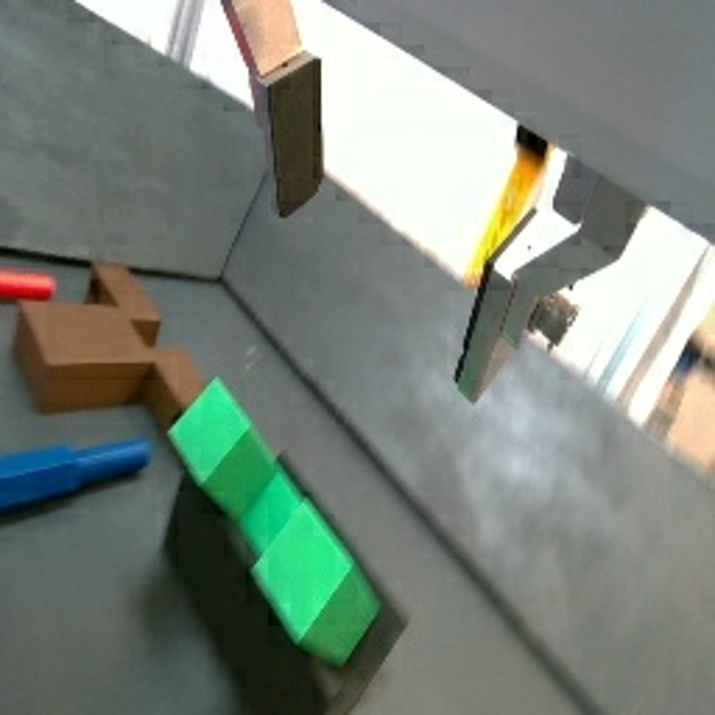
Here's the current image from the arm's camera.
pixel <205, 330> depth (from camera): 46.4 cm.
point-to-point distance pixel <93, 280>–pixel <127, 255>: 8.6 cm.
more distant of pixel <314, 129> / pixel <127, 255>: Pixel <127, 255>.
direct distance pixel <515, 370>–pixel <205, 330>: 33.2 cm.
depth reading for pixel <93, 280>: 38.5 cm.
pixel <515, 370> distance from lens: 46.7 cm.
